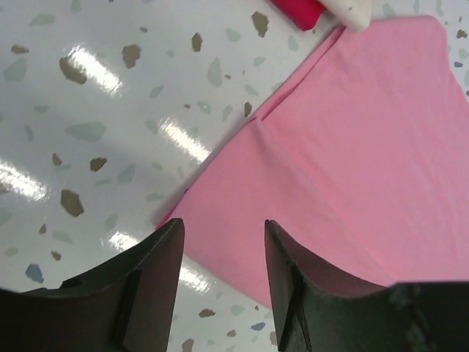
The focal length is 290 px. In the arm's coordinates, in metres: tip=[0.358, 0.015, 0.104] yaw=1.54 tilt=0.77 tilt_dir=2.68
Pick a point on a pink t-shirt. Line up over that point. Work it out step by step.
Pink t-shirt: at (352, 157)
Going straight down, the gripper lands at: (183, 191)
Error right in the picture ≈ 0.178 m
Error up in the picture ≈ 0.025 m
Picture right, in the arm's axes = (cos(yaw), sin(yaw)) = (cos(1.54), sin(1.54)) = (0.031, 1.000)
Picture up, in the arm's axes = (-sin(yaw), cos(yaw)) = (-1.000, 0.031)
Move = error right × picture right + error up × picture up = 0.178 × (0.031, 1.000) + 0.025 × (-1.000, 0.031) = (-0.019, 0.179) m
Goal = tip + move = (0.358, 0.015) + (-0.019, 0.179) = (0.339, 0.194) m
Distance to move = √((-0.019)² + 0.179²) = 0.180 m
Lined up before moving (within 0.02 m)? 0.180 ≥ 0.02, so no
